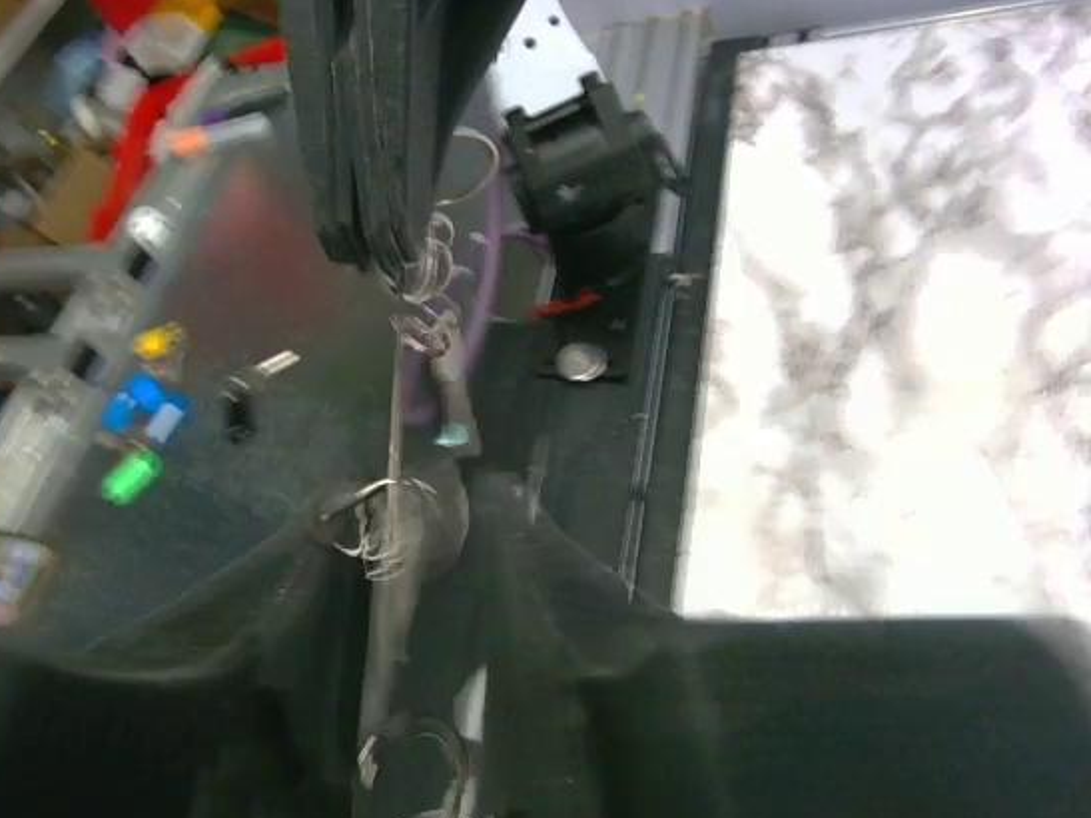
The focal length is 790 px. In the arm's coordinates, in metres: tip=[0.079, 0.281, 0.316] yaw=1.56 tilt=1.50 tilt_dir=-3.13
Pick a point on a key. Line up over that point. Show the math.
Key: at (459, 435)
Spot straight below the gripper: (657, 771)
Offset right in the picture ≈ -0.098 m
Offset up in the picture ≈ 0.212 m
Picture right, in the arm's axes = (cos(yaw), sin(yaw)) = (cos(1.56), sin(1.56)) = (0.011, 1.000)
Picture up, in the arm's axes = (-sin(yaw), cos(yaw)) = (-1.000, 0.011)
Move = offset right × picture right + offset up × picture up = -0.098 × (0.011, 1.000) + 0.212 × (-1.000, 0.011) = (-0.213, -0.096) m
Goal = tip + move = (0.079, 0.281) + (-0.213, -0.096) = (-0.134, 0.185) m
Distance to move = √((-0.213)² + (-0.096)²) = 0.234 m
Lined up before moving (within 0.02 m)? 0.234 ≥ 0.02, so no
